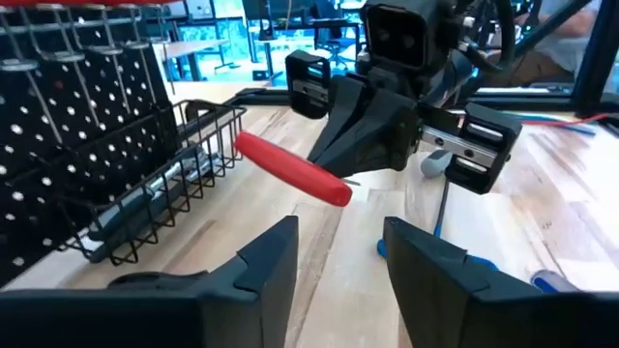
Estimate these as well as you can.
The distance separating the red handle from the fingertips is 5.5 cm.
